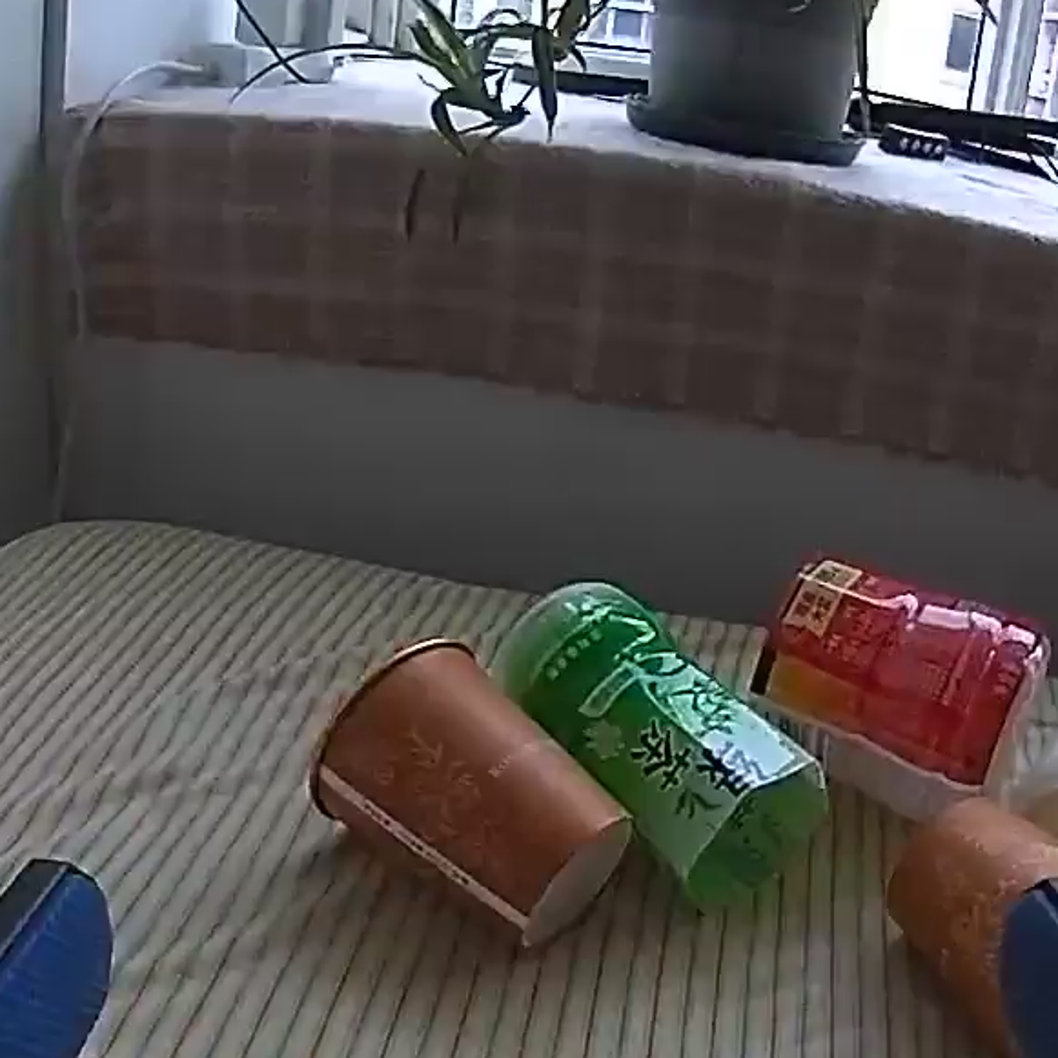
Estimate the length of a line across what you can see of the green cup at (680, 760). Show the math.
Physical span ≈ 12.4 cm
Opposite edges: (530, 610), (786, 866)
Span in the image = sqrt((786 - 530)^2 + (866 - 610)^2) = 362 px
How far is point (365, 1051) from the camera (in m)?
0.288
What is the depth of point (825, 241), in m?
0.528
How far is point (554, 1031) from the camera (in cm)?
30.4
